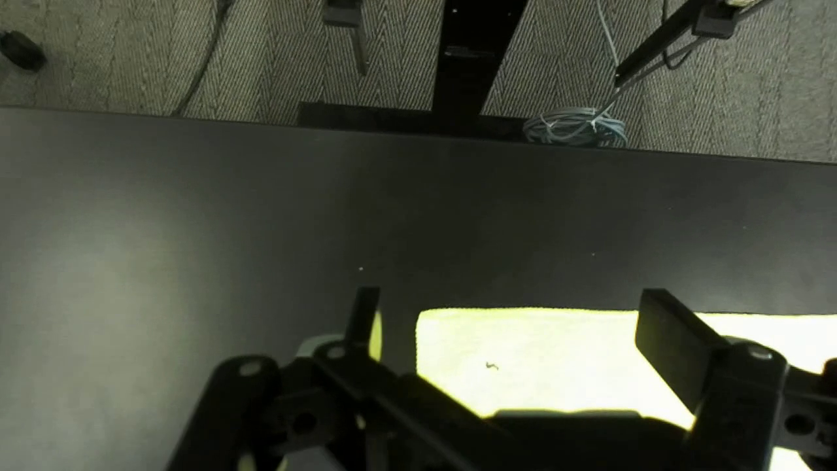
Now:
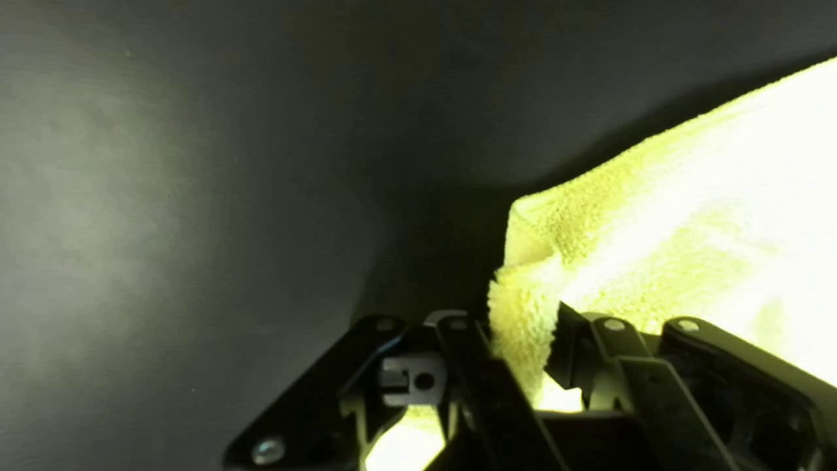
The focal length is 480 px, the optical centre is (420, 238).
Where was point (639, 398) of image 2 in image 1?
on the gripper
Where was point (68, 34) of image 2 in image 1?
[215, 327]
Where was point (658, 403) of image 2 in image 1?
on the gripper
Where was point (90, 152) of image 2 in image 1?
hidden
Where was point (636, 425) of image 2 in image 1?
on the gripper
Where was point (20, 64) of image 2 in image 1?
[185, 345]
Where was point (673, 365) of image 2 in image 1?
on the gripper
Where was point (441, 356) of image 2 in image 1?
on the gripper
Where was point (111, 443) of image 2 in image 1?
out of view
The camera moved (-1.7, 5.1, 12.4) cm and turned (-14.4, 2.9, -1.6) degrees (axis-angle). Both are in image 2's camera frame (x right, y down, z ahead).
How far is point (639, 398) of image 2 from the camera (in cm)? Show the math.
In image 1: it moves with the camera, so can't triangulate
Depth ≈ 9.1 cm
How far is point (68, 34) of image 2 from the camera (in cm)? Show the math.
In image 1: (215, 327)
Lens distortion: small
Without the rotation = (215, 327) rotated by (14.4, -2.9, 1.6) degrees = (188, 200)
Disparity in y = 200 - 34 = 166 px
Pixels from centre = 200 - 238 = -38 px
Depth = (focal length * move down - pixels from centre * move ahead) / disparity = (480 * 5.1 - (-38) * 12.4) / 166 = (2448 - (-471.2)) / 166 = 2919.2 / 166 = 17.6 cm
